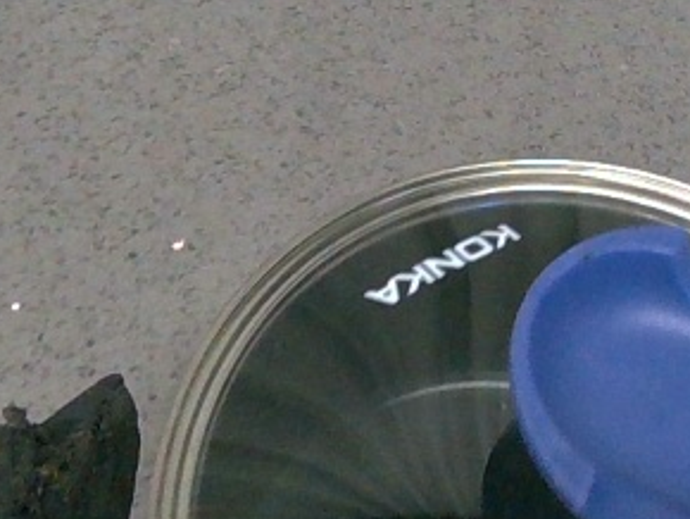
[request] Which one is closer up, the spot at pixel (182, 358) or the spot at pixel (134, 127)?
[A] the spot at pixel (182, 358)
[B] the spot at pixel (134, 127)
[reply] A
[request] Measure how far the spot at pixel (182, 282) and the spot at pixel (429, 186) are from each other.
[A] 18 cm
[B] 12 cm
[C] 5 cm
[D] 8 cm
[reply] B
[request] How far away does the spot at pixel (686, 436) sit from the point where this was shot?
[A] 7 cm
[B] 29 cm
[C] 14 cm
[reply] C
